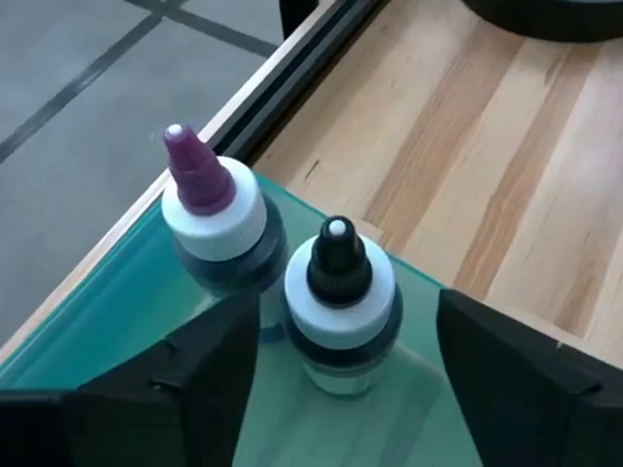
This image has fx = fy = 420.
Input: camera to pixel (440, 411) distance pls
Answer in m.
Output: roughly 0.173 m
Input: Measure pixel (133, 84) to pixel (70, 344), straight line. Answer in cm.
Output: roughly 152.6 cm
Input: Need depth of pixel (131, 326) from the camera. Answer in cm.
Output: roughly 19.7 cm
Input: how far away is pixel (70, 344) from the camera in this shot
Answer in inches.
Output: roughly 7.5 in
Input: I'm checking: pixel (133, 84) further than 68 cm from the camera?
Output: yes
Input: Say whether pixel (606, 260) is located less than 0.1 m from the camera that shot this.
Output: no
